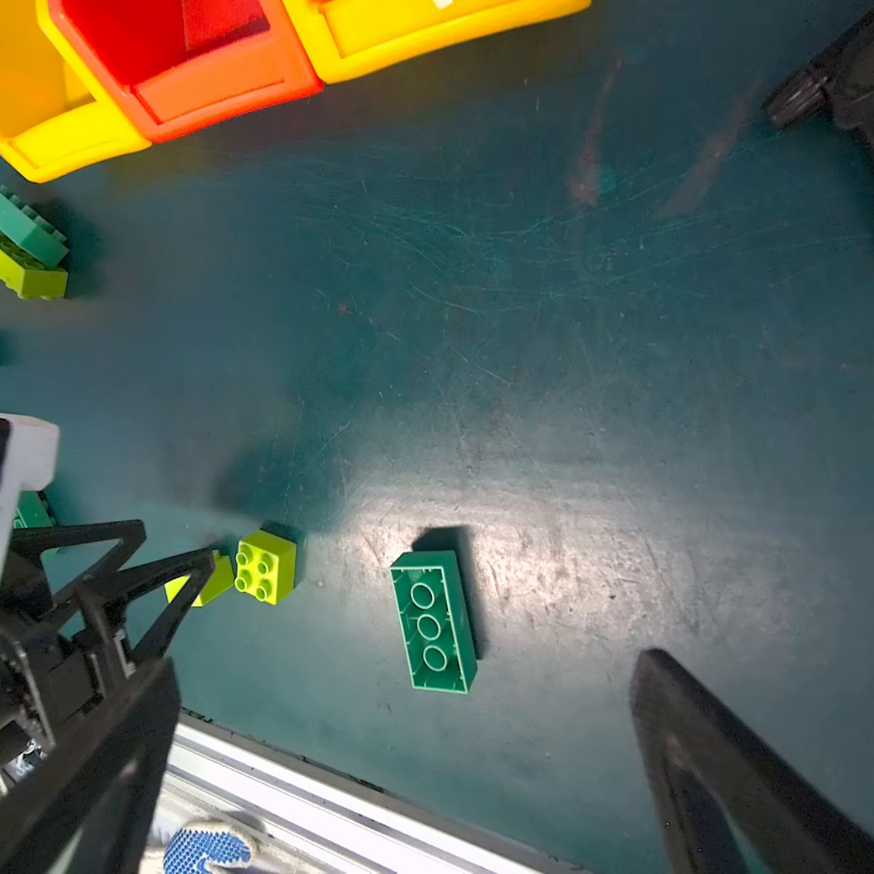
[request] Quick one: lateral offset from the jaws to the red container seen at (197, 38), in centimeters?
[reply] 10.9 centimeters to the left
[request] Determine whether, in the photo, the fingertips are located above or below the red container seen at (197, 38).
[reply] below
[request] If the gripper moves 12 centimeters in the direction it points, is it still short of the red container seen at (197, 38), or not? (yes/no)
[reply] yes
